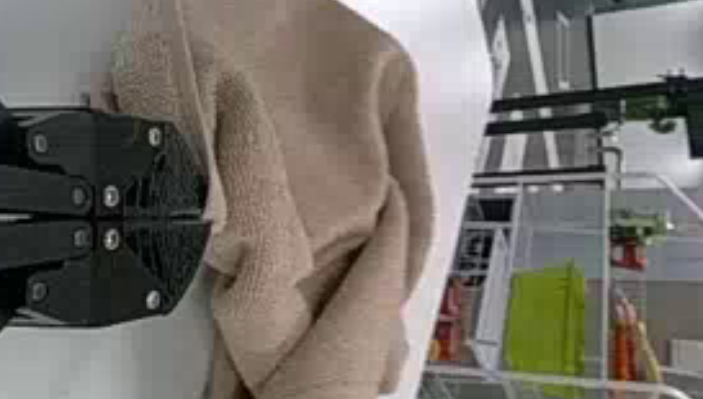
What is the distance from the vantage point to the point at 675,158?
27.098ft

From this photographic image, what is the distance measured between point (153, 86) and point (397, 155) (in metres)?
0.19

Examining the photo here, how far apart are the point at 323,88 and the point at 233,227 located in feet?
0.45

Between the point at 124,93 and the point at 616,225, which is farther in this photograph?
the point at 616,225

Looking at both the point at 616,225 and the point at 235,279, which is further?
the point at 616,225

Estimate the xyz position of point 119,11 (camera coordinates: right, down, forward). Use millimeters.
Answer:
(-106, -86, 267)

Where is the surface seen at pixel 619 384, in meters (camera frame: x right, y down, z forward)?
(0.648, 0.449, 1.288)

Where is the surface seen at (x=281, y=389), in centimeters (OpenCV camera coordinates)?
(-3.3, 9.1, 26.7)

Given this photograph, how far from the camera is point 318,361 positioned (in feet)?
0.91

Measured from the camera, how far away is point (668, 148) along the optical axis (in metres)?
8.49

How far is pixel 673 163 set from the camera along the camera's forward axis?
8188 mm

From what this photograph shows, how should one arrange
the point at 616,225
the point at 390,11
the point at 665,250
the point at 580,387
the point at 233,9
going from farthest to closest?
the point at 665,250 → the point at 616,225 → the point at 580,387 → the point at 390,11 → the point at 233,9

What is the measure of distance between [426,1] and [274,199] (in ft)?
1.44

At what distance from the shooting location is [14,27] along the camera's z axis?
225mm

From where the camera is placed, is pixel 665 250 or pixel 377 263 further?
pixel 665 250

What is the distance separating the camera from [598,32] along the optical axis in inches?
307.87

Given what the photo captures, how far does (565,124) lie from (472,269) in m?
0.78

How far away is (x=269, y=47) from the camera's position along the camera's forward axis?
1.149ft

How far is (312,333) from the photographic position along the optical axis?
11.38 inches

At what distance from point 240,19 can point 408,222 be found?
6.74 inches

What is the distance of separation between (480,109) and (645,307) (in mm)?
1745

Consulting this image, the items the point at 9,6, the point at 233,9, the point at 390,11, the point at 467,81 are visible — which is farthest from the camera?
the point at 467,81

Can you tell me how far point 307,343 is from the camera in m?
0.28
